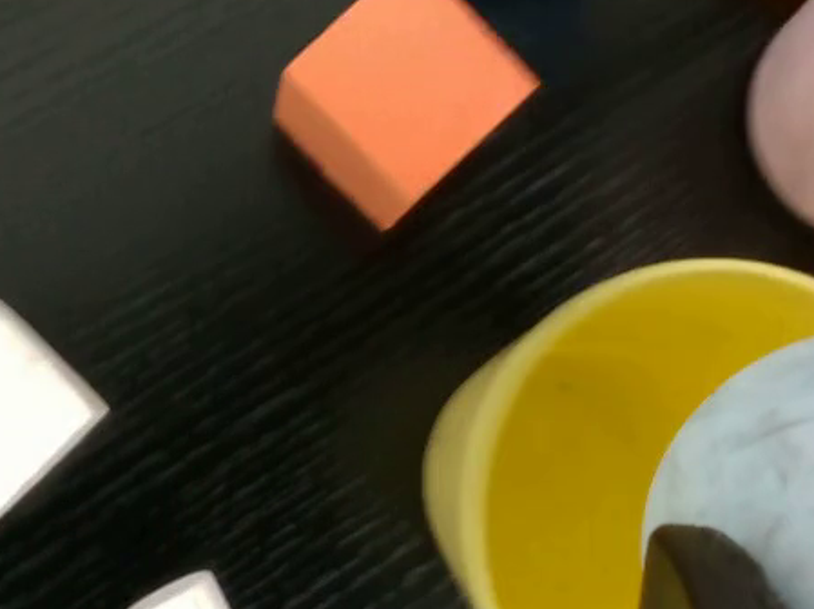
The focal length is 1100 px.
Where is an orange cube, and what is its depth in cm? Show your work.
Pixel: (405, 86)
Edges: (316, 167), (477, 15)
Span in pixels = √((477 − 316)² + (167 − 15)²) = 221 px
Actual span ≈ 5.3 cm
Depth = focal length × actual span / span in pixels = 1100 × 5.3 / 221 = 26.4 cm
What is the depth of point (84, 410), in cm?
24.4
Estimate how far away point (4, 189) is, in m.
0.272
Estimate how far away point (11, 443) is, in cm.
24.1
